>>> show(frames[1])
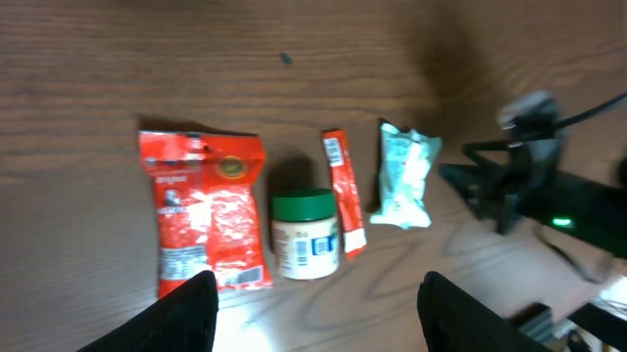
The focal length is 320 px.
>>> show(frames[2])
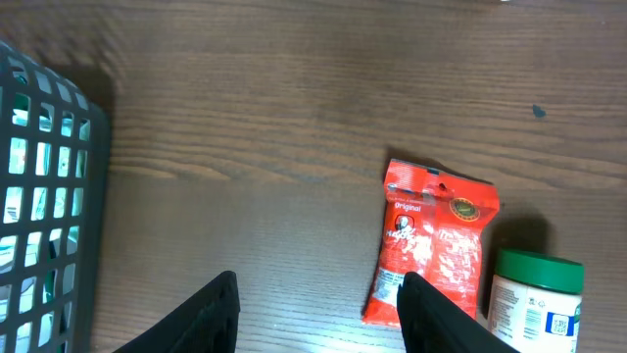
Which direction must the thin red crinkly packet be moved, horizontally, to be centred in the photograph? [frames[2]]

left

